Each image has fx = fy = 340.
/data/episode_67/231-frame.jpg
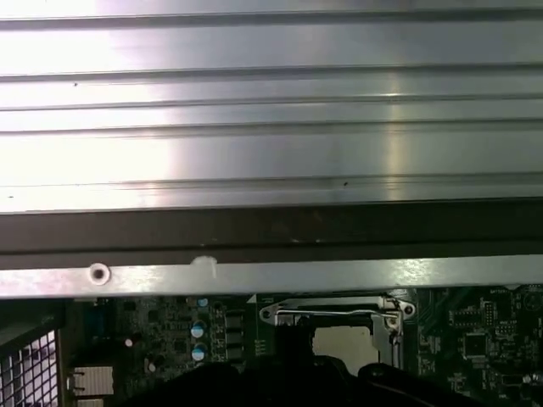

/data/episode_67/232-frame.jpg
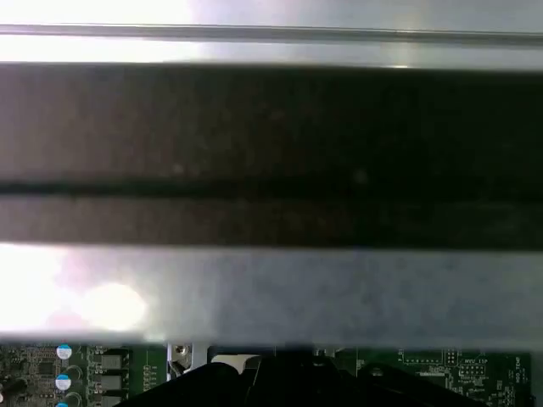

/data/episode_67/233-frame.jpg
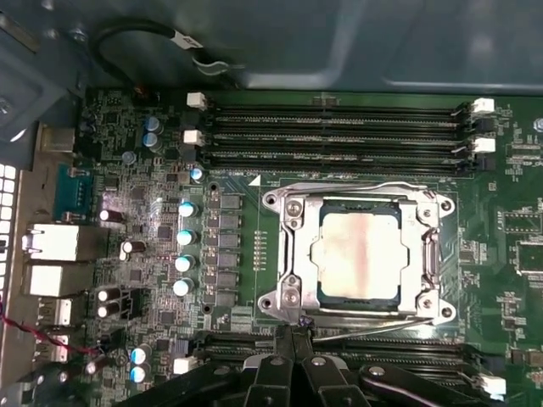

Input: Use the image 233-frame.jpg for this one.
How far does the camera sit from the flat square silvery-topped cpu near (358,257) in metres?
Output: 0.173
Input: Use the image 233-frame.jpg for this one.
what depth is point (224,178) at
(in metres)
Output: 0.189
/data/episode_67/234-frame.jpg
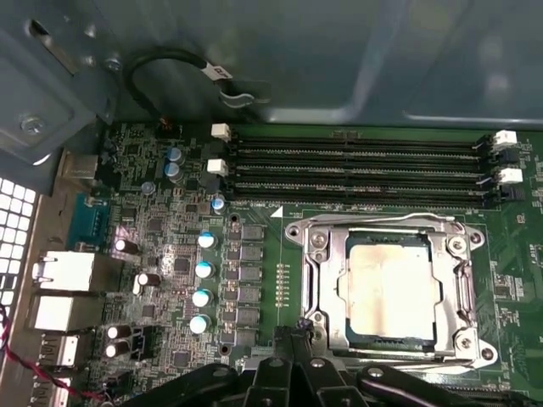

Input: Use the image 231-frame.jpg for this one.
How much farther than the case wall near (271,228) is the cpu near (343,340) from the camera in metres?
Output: 0.146
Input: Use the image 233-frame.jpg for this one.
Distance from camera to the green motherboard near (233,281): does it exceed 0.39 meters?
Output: No.
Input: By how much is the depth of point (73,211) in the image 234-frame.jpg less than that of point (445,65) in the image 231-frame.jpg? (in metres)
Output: 0.061
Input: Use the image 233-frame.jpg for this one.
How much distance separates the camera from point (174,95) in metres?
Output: 0.196
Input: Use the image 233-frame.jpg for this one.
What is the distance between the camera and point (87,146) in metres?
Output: 0.182
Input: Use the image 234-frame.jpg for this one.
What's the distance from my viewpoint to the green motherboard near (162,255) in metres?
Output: 0.180
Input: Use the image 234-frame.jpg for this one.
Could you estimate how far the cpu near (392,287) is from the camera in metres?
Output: 0.163
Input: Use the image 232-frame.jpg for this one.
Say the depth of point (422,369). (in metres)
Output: 0.173
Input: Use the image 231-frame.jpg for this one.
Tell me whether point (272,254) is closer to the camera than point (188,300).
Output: Yes.
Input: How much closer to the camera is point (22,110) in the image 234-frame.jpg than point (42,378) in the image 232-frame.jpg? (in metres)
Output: 0.053
